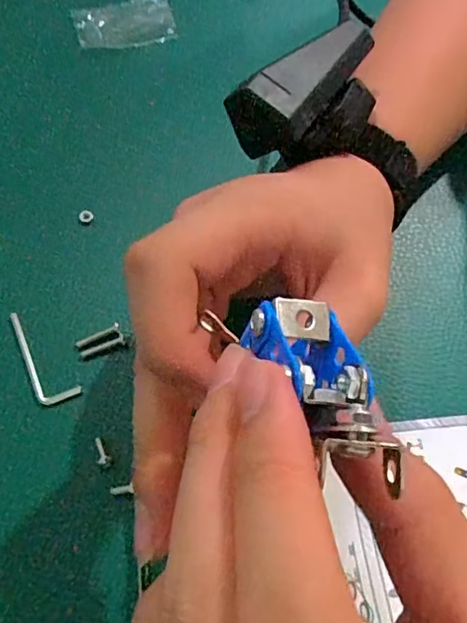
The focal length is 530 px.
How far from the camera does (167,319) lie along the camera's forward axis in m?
0.142

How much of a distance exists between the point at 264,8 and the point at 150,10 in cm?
8.8

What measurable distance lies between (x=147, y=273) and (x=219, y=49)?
29.7 centimetres

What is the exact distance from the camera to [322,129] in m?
0.217

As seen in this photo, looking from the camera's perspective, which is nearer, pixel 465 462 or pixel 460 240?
pixel 465 462

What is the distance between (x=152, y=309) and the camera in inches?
5.59

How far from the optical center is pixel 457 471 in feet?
0.789

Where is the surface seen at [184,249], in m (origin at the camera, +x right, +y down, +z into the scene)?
(-0.014, -0.017, 0.146)

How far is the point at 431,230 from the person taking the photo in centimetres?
30.0

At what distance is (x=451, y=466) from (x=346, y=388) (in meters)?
0.153

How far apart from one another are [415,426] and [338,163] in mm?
121

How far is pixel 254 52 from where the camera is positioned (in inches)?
15.11

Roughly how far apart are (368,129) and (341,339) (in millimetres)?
138

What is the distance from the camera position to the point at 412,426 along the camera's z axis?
0.805 feet

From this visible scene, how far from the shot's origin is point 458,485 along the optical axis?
0.239 metres

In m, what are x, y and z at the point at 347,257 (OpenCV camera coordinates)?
(0.039, -0.019, 0.186)

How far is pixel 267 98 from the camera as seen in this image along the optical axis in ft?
0.668

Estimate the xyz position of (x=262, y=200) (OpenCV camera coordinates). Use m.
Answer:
(0.009, -0.035, 0.166)

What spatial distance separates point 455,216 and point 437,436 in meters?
0.126
